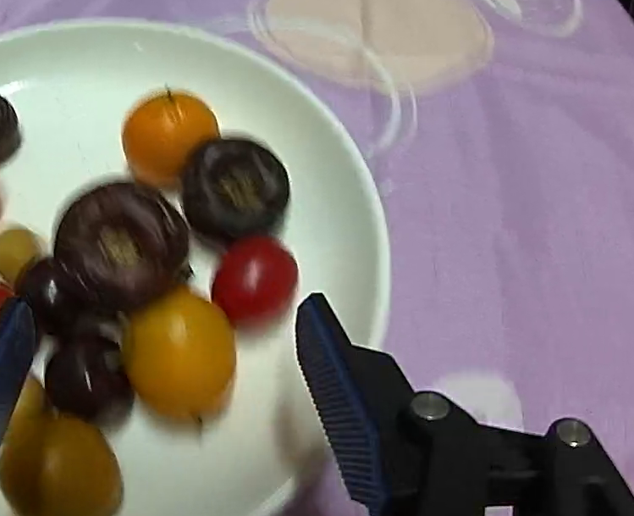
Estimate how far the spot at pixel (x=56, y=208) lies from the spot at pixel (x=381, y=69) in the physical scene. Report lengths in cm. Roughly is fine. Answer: They're about 19 cm apart.
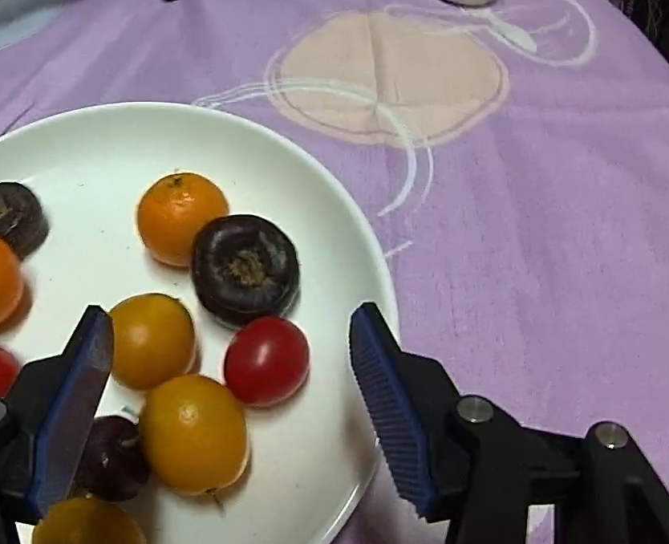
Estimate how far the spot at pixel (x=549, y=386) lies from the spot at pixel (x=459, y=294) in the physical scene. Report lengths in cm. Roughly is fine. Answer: They're about 6 cm apart.
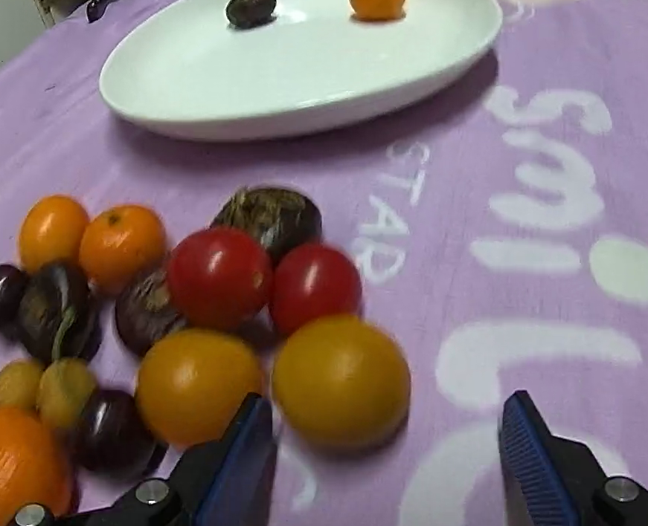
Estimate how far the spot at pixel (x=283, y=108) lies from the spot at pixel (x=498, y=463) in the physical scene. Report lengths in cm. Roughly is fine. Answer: They're about 15 cm apart.
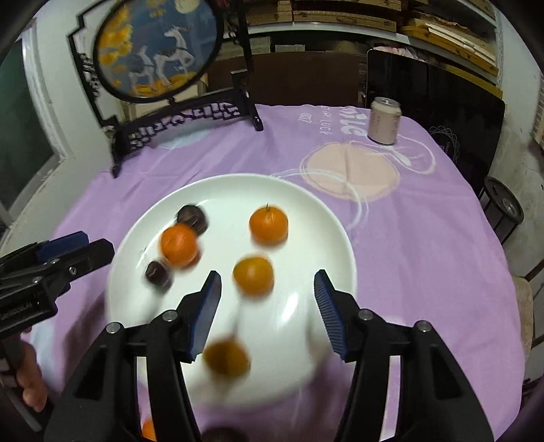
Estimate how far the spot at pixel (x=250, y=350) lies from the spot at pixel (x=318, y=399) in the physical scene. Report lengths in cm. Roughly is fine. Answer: They're about 7 cm apart.
